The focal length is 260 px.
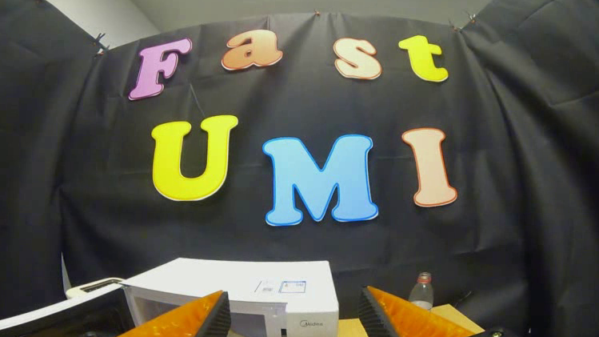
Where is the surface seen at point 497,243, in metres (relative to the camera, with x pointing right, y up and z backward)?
(0.702, -0.280, -0.662)

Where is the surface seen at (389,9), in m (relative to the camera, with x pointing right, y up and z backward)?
(0.805, 1.611, -1.750)

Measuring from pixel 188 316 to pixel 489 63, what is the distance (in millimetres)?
1210

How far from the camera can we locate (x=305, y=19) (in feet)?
3.03

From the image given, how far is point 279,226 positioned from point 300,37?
80.3cm

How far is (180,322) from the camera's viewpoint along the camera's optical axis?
0.09 m

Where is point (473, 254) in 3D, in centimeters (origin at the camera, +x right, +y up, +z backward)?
(59.6, -31.6, -67.3)

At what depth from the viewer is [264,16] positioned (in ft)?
3.06

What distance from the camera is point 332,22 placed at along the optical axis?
922 mm

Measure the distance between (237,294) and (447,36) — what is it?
1.36m

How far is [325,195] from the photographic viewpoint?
74.8 cm

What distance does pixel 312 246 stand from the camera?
71.4 cm

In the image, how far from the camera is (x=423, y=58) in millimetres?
871

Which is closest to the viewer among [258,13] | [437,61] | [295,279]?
[295,279]

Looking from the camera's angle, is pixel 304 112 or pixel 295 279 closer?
pixel 295 279

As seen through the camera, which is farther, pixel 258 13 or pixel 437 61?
pixel 258 13

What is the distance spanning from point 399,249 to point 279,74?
0.77m

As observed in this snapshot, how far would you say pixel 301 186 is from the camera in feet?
2.48

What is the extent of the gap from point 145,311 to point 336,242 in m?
0.55

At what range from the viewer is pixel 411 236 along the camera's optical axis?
2.337ft

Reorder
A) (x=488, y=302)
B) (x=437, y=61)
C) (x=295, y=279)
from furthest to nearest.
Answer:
1. (x=437, y=61)
2. (x=488, y=302)
3. (x=295, y=279)

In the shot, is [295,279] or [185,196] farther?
[185,196]

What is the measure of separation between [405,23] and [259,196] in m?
1.06
